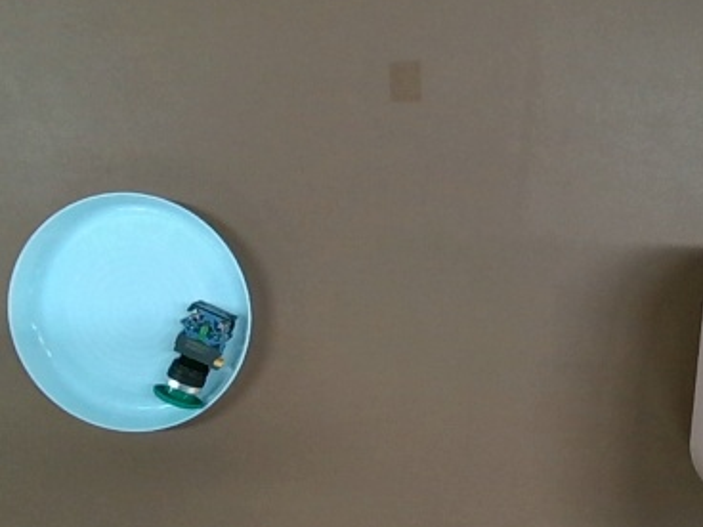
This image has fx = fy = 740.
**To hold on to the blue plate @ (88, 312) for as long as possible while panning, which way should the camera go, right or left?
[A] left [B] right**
A

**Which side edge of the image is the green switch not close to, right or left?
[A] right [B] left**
A

